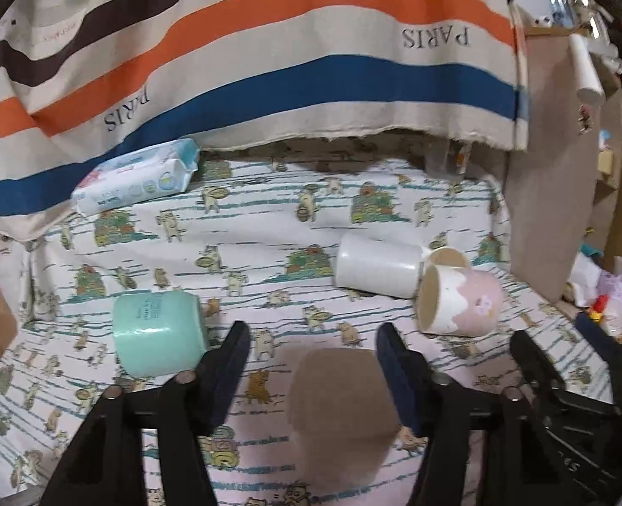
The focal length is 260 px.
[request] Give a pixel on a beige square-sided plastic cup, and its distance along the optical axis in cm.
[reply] Not in view
[request] How far back from the lens is the pink-and-white cup? A rough figure will do.
[reply] 25 centimeters
[request] Give the pixel coordinates of a striped hanging cloth.
[reply] x=270, y=59
[request] Does the photo show a white cup? Reply YES or NO.
[reply] YES
[request] Point to the mint cup, then give the depth in cm.
[reply] x=159, y=334, 20 centimeters
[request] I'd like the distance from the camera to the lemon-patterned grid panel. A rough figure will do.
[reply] Can't see any lemon-patterned grid panel
[request] camera to the point at x=418, y=225 distance pls
A rough figure will do.
[reply] 42 centimeters
